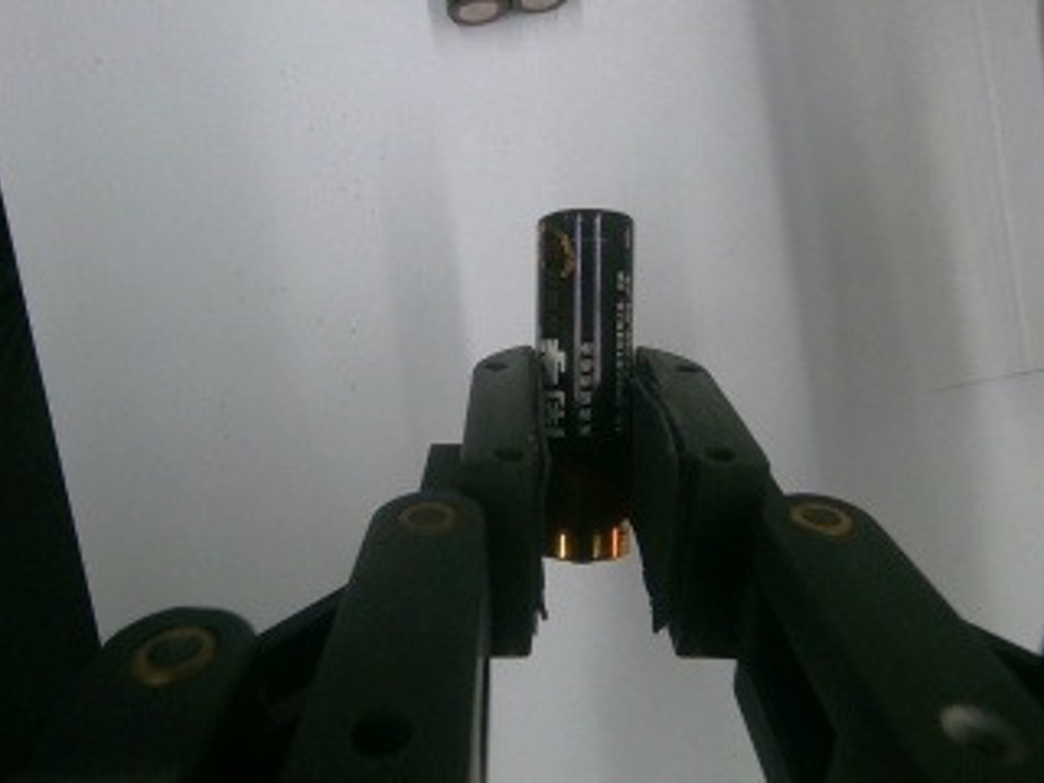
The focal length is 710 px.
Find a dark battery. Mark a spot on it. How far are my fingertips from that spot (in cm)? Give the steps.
Where the fingertips would meet: pixel (583, 432), depth ≈ 11.2 cm
Dark battery: pixel (582, 236), depth ≈ 9.8 cm
Forward = object depth − fingertip depth = 9.8 − 11.2 = -1.4 cm
Right of the fingertips ≈ -0.1 cm
Down from the fingertips ≈ -2.8 cm
Total distance = √(forward² + right² + down²) = √((-1.4)² + (-0.1)² + (-2.8)²) = 3.1 cm
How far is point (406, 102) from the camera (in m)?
0.166
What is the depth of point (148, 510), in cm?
17.3
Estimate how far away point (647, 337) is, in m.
0.171
